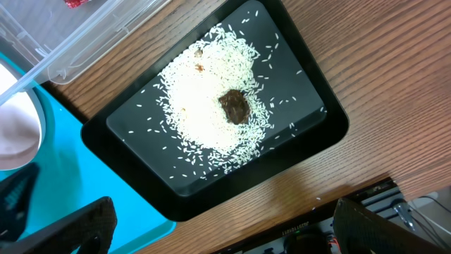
[INFO] the black tray @ <182, 197> distance (gripper tips): 280 mm.
